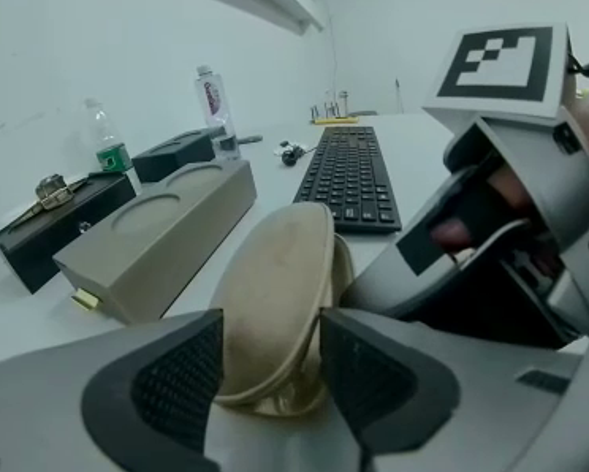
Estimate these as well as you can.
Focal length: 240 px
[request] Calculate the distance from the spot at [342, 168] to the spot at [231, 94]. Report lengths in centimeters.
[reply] 81.4 centimeters
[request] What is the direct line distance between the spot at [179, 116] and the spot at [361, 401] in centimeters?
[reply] 79.0 centimeters
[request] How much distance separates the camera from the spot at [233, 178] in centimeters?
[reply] 28.6 centimeters
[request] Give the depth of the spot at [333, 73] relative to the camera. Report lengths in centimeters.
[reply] 253.1 centimeters
